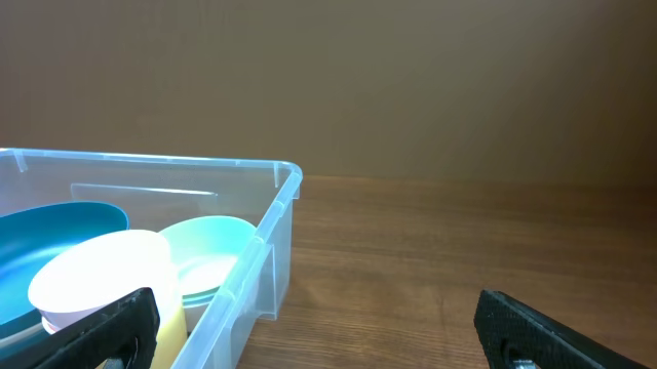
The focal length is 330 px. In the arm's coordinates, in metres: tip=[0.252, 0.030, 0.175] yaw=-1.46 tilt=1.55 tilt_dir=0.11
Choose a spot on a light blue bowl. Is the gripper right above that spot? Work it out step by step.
Light blue bowl: at (42, 230)
Going straight down, the gripper lands: below the picture
Error right in the picture ≈ -0.325 m
Error up in the picture ≈ 0.242 m
Picture right, in the arm's axes = (cos(yaw), sin(yaw)) = (cos(-1.46), sin(-1.46)) = (0.111, -0.994)
Picture up, in the arm's axes = (-sin(yaw), cos(yaw)) = (0.994, 0.111)
Move = error right · picture right + error up · picture up = -0.325 · (0.111, -0.994) + 0.242 · (0.994, 0.111) = (0.204, 0.350) m
Goal = tip + move = (0.252, 0.030) + (0.204, 0.350) = (0.456, 0.380) m
Distance to move = √(0.204² + 0.350²) = 0.405 m
Lined up (within 0.02 m)? 0.405 ≥ 0.02, so no
